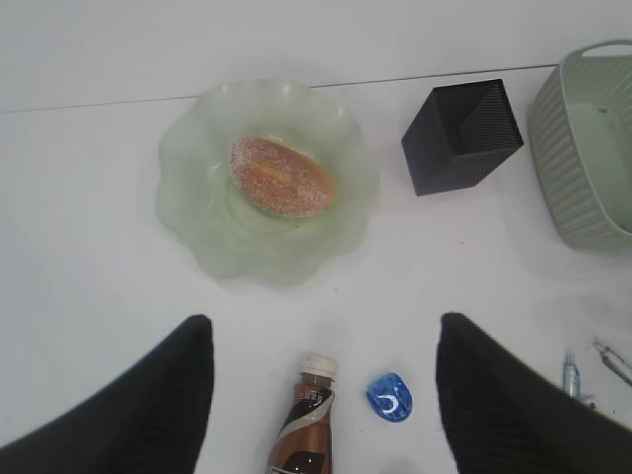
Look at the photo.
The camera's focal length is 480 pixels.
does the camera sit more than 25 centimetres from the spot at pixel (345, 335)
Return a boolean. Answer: true
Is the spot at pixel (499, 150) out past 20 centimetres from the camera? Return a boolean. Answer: true
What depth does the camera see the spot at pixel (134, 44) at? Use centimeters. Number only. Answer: 56.3
